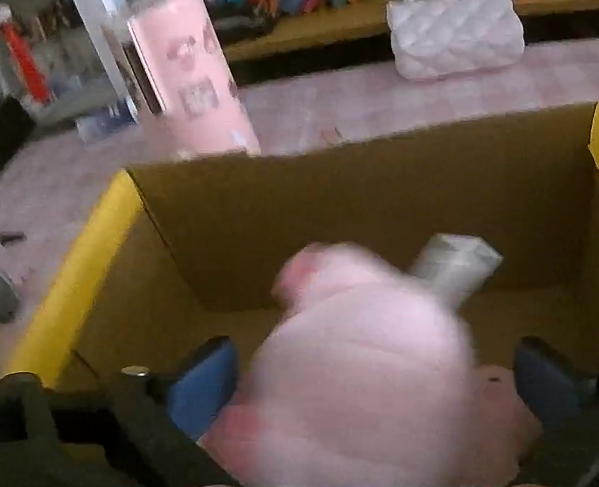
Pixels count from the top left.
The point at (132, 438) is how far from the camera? 7.3 cm.
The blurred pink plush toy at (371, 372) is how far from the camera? 11.1 cm.
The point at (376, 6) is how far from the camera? 55.8 cm.
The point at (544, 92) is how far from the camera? 41.4 cm.
